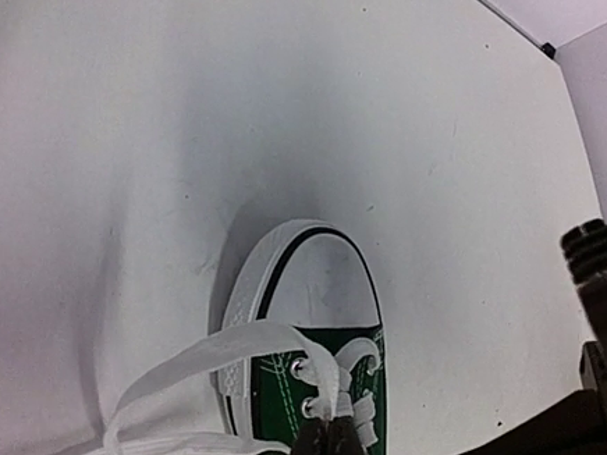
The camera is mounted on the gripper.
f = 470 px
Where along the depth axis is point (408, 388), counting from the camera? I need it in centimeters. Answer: About 29.0 cm.
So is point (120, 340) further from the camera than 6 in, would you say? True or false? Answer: True.
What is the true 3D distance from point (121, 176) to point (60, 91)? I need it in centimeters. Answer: Looks like 5.4 cm.
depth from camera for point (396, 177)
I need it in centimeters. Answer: Depth: 33.9 cm.
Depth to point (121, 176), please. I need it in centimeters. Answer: Around 21.8 cm.
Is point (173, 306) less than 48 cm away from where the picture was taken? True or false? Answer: True.
